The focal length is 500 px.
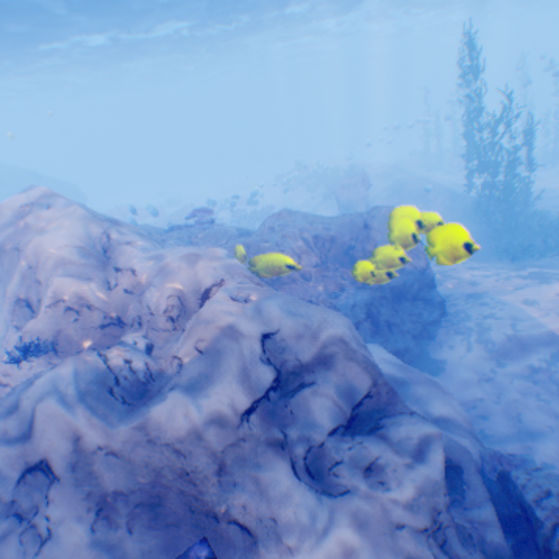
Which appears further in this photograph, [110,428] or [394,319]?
[394,319]

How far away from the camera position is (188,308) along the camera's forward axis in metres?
8.02

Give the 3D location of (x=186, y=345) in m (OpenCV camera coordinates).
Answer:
(-1.24, 0.90, 6.52)

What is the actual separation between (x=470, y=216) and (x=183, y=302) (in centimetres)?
1854

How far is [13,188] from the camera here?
129ft

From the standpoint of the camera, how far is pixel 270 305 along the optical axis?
22.8 ft

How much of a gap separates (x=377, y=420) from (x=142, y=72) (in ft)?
175

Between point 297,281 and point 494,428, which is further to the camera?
point 297,281

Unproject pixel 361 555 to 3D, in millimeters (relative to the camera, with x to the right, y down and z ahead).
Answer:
(884, 3013, 5317)

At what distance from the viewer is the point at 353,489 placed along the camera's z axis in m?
5.88

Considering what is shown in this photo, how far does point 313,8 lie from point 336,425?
116ft

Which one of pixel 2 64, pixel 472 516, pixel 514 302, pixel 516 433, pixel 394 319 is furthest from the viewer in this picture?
pixel 2 64

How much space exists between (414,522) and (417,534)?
0.15 m

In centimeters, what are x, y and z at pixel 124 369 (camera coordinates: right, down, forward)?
(-220, 128, 686)

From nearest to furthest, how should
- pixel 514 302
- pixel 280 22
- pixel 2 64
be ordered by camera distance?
pixel 514 302 → pixel 2 64 → pixel 280 22

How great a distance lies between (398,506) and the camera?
5785mm

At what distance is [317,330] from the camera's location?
22.6 ft

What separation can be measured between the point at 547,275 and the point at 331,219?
20.4ft

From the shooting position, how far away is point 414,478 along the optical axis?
19.7 feet

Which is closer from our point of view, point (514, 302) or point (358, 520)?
point (358, 520)

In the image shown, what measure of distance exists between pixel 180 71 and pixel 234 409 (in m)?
57.4

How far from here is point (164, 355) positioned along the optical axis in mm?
7369

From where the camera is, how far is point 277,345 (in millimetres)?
6776
